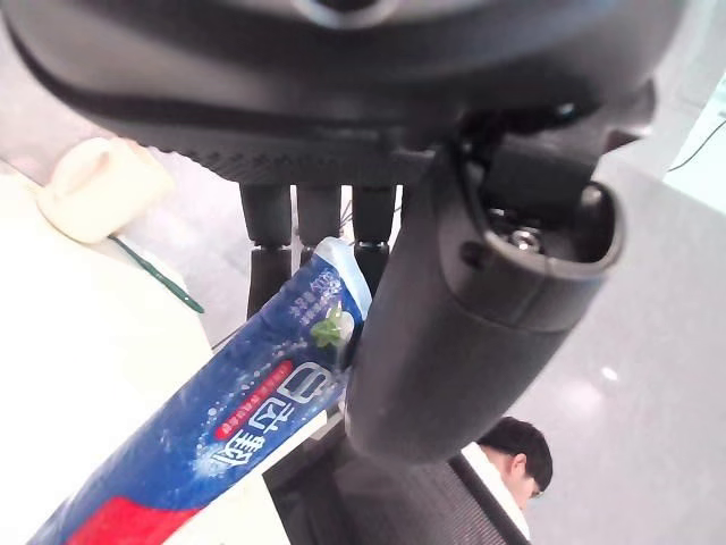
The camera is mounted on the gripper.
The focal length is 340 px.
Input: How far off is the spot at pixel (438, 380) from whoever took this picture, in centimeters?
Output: About 6.6 cm.
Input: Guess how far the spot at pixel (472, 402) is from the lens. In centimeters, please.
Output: That's 6.7 cm.
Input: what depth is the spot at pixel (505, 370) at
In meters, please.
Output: 0.061 m from the camera.
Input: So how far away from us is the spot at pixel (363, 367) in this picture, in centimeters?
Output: Its depth is about 8.2 cm.
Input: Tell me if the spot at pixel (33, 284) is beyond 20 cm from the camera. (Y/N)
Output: Y.
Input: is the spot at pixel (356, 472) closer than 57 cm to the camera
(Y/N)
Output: N.
